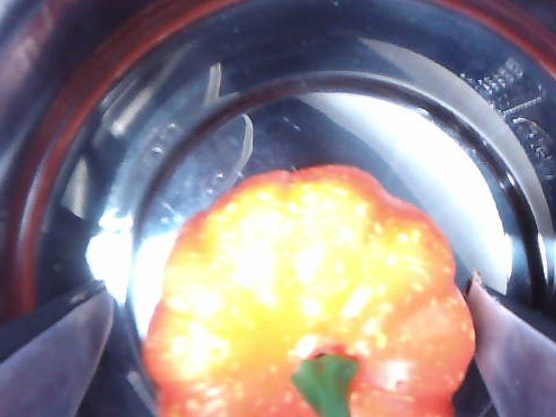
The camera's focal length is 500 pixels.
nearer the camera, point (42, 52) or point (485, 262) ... Point (42, 52)
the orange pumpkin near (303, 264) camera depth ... 99 mm
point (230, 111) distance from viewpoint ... 151 mm
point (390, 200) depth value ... 108 mm
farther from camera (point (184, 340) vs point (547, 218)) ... Point (547, 218)
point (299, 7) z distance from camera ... 134 mm
